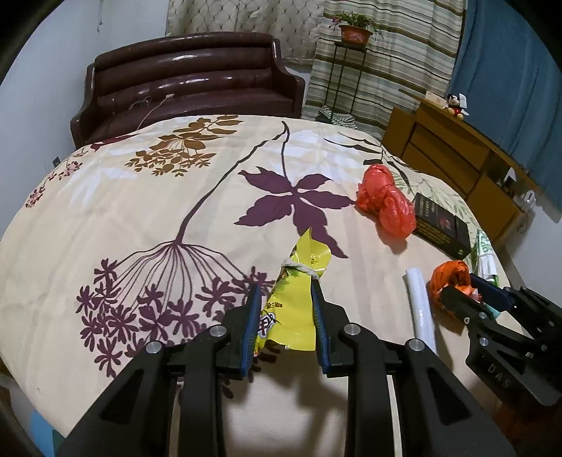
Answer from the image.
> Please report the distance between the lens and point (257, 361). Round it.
5 inches.
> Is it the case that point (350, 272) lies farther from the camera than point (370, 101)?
Nope.
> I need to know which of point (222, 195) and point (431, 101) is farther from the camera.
Point (431, 101).
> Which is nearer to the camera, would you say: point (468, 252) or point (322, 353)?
Point (322, 353).
